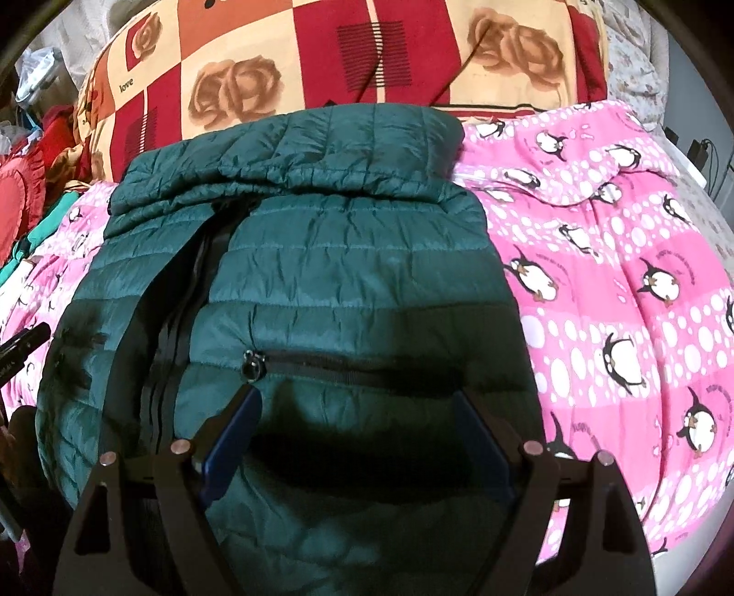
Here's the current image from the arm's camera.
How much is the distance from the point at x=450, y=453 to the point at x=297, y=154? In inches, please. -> around 9.5 inches
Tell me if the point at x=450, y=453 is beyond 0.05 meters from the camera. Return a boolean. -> true
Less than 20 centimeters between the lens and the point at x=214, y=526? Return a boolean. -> true
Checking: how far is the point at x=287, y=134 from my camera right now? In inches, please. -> around 9.2 inches
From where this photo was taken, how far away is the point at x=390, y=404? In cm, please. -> around 12.4 centimeters
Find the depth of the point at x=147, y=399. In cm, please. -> around 13.8 centimeters
